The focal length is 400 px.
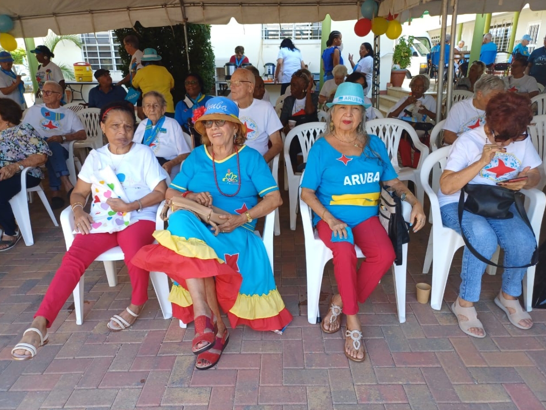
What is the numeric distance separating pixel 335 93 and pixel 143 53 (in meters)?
4.84

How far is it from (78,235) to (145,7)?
4140 millimetres

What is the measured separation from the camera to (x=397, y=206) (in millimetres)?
2181

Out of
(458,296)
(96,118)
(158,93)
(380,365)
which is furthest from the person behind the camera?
(96,118)

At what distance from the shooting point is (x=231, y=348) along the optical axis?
2.18 metres

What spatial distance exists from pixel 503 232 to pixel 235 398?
1.74 meters

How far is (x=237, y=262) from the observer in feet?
7.15

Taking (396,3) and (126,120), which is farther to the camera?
(396,3)

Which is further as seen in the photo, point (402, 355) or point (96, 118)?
point (96, 118)

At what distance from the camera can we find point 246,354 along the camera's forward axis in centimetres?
213

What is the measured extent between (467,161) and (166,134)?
7.50 ft

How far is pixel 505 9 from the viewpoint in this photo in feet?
18.4

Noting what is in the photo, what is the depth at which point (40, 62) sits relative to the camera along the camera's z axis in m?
6.44

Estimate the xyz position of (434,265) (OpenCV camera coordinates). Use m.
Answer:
(1.00, 0.38, 2.47)

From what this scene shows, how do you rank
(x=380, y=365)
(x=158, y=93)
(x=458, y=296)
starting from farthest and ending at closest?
1. (x=158, y=93)
2. (x=458, y=296)
3. (x=380, y=365)

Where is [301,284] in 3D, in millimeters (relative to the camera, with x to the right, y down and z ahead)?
(200, 565, 2826)

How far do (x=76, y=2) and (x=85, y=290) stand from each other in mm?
4197

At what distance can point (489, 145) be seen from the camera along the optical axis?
222cm

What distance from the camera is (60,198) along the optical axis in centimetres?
438

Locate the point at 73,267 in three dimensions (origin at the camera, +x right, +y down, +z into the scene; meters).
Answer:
(-1.12, 0.35, 2.22)

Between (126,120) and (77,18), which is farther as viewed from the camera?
(77,18)

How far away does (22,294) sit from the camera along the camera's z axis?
108 inches

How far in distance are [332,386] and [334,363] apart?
0.16 meters
